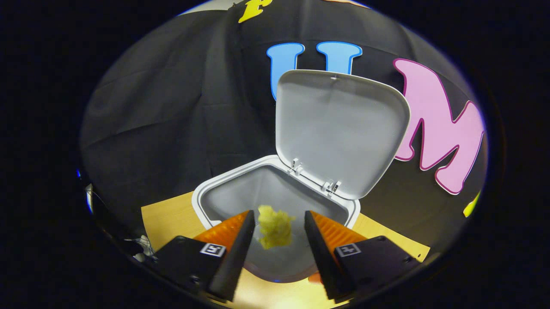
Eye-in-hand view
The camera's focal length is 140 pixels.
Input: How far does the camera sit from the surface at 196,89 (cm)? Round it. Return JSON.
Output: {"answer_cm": 44}
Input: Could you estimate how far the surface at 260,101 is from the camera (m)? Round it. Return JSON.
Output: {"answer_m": 0.47}
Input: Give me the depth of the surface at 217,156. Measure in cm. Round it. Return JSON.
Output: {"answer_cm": 68}
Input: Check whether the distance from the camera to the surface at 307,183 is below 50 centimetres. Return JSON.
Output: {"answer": true}
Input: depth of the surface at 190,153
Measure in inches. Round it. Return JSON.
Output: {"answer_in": 22}
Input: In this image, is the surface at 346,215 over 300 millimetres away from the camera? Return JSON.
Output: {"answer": false}
